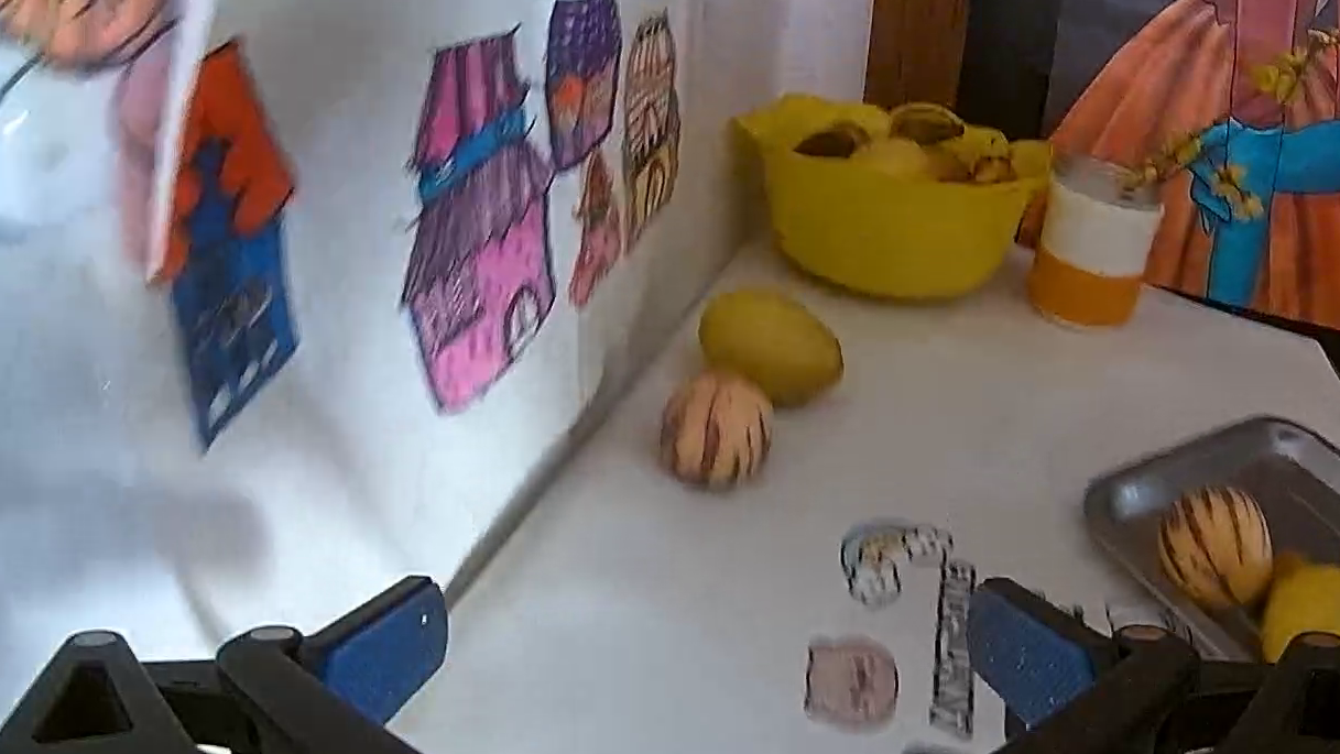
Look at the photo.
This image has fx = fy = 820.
[request] A tight bounding box around the orange-and-white cup at x=1092, y=252 must grow to also include the yellow fruit at x=773, y=346. Which side edge has to be pushed outward, the left or right one?
[reply] Left
[request] If I pad the canvas so the orange-and-white cup at x=1092, y=252 ends up centred, which side needs no padding, right or left?
[reply] Left
[request] Does dragging the metal tray at x=1285, y=461 leftward take it away from the middle of the image?
[reply] No
